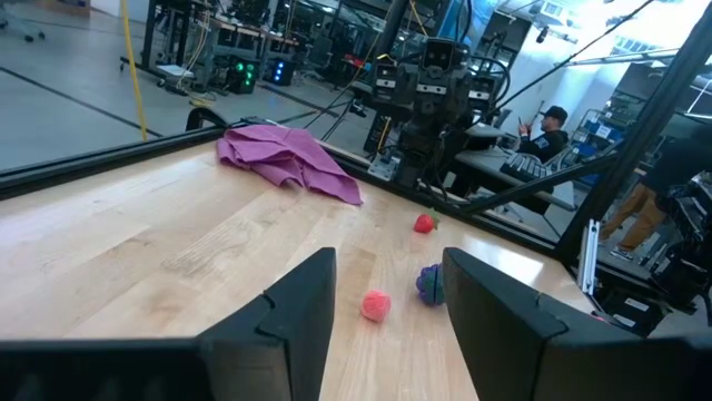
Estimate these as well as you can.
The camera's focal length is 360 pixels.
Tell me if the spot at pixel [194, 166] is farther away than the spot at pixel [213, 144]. No.
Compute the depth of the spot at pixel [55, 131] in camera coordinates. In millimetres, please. Approx. 2067 mm.
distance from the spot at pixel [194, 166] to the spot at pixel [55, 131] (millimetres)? Approx. 2187 mm.
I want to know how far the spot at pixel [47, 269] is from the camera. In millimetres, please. Approx. 280 mm.
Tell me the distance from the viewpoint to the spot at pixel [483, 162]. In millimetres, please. Approx. 1042 mm.
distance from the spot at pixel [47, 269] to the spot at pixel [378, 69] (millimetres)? Approx. 476 mm.
